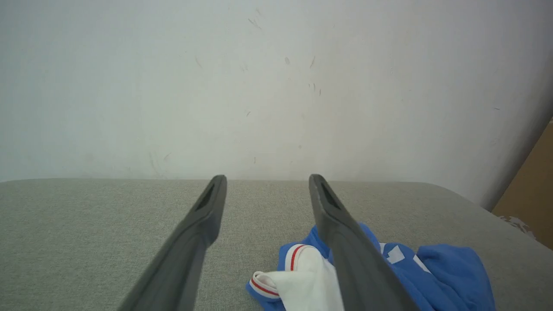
Operator: Depth-wise, which is further back, the spot at pixel (393, 204) or the spot at pixel (351, 36)?
Robot: spot at pixel (351, 36)
Operator: The spot at pixel (44, 151) closer than 0.9 m to the lens?
Robot: yes
Operator: depth of the spot at pixel (220, 191)
Report lengths in meters. Leave out the unit.
Robot: 0.091
Operator: Checking: how far is the spot at pixel (512, 187) from my camera right now in meters? Leave out the unit.
Robot: 0.714
Operator: The spot at pixel (260, 173) — depth in meters? Leave out the unit.
Robot: 0.611
Operator: distance from camera to the spot at pixel (485, 145) in meters? Leave out the unit.
Robot: 0.722
Operator: What's the distance between the spot at pixel (220, 191) and the spot at pixel (393, 204) in meters? Leave out the unit.
Robot: 0.435
